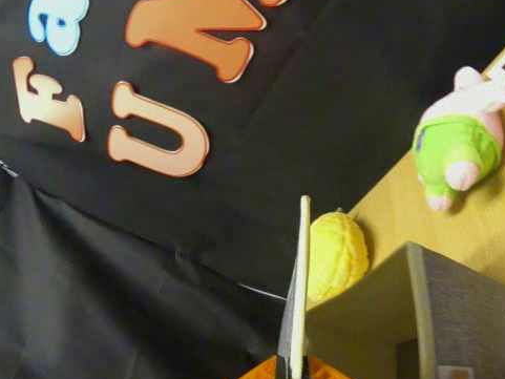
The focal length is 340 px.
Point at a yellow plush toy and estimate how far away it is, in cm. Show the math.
Location: (337, 267)
Edge pixels: (309, 255), (367, 258)
Size in pixels = sqrt((367 - 309)^2 + (258 - 255)^2) = 58 px
Actual size ≈ 10.2 cm
Distance = focal length * actual size / size in pixels = 340 * 10.2 / 58 = 59.8 cm
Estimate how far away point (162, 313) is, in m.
1.032
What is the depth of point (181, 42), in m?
0.631
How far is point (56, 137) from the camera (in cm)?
88.6
